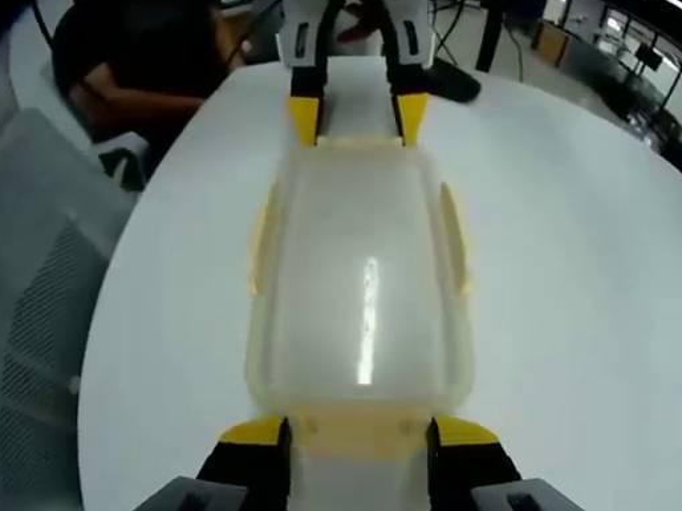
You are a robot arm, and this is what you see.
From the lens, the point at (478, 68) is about 494 millimetres away.
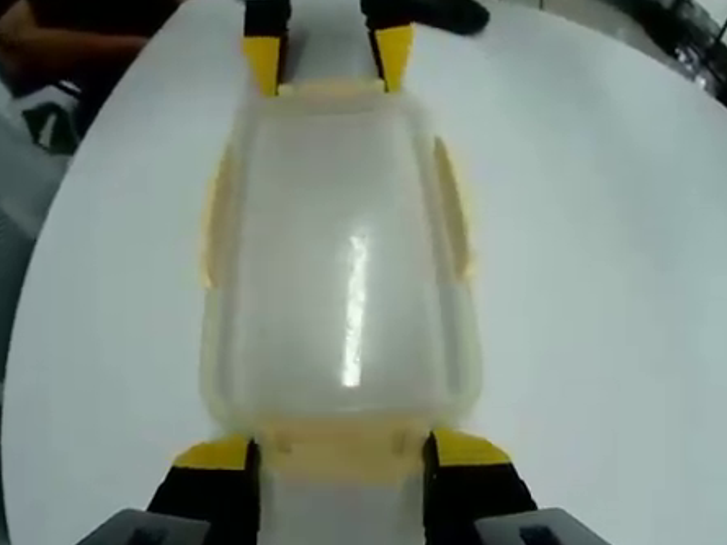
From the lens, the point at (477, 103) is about 200 millimetres away.
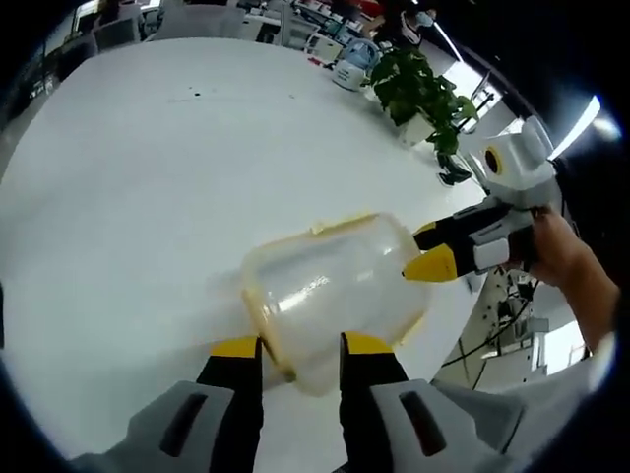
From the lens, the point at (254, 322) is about 174 millimetres away.
